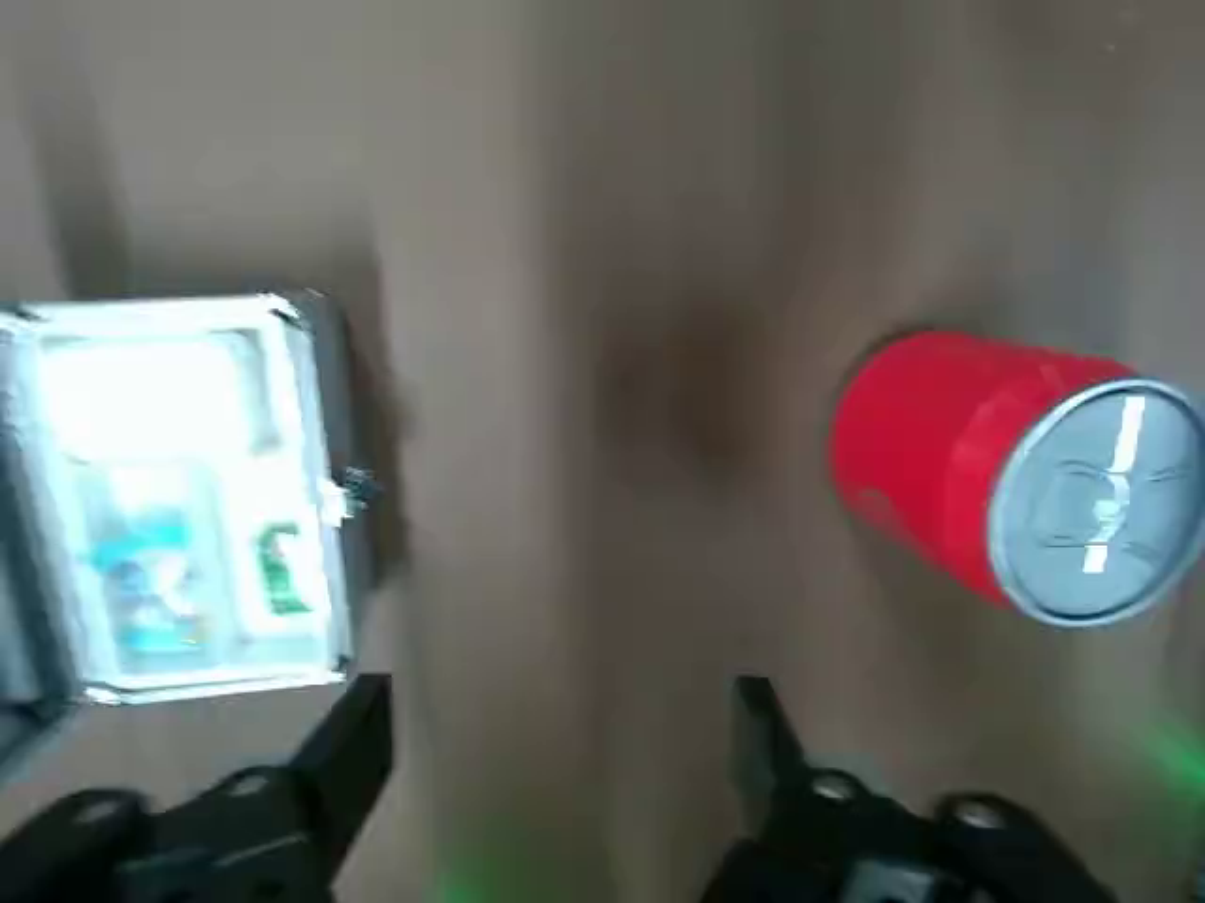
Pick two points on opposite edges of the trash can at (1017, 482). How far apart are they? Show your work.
Real size ≈ 16.9 cm
Endpoints: (997, 601), (1040, 348)
Size in pixels = √((1040 − 997)² + (601 − 348)²) = 257 px
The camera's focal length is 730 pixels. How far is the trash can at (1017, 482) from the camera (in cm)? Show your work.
Depth = focal length × real size ÷ size in pixels = 730 × 16.9 ÷ 257 = 48.0 cm
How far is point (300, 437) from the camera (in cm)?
44.7
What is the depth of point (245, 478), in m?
0.464
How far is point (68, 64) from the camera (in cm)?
47.3
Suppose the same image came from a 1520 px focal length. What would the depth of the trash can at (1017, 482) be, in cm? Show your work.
Depth = focal length × real size ÷ size in pixels = 1520 × 16.9 ÷ 257 = 100.0 cm
